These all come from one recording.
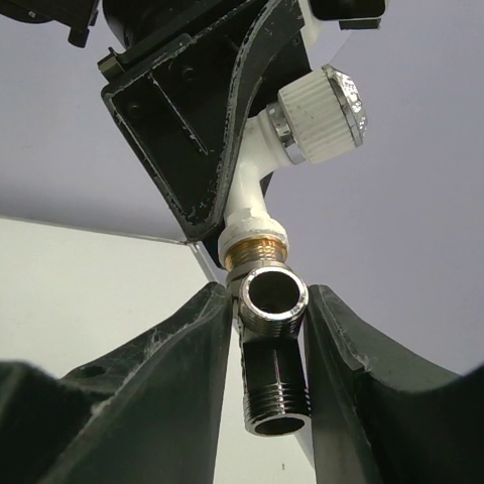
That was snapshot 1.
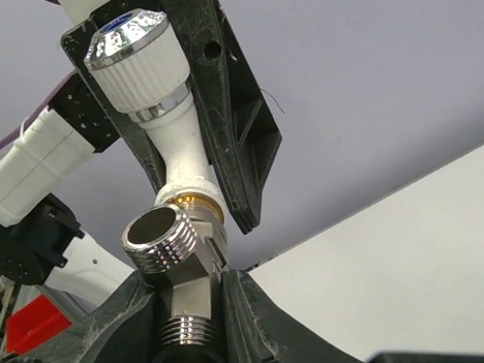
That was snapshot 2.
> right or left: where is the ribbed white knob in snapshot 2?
left
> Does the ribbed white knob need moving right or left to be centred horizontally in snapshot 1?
left
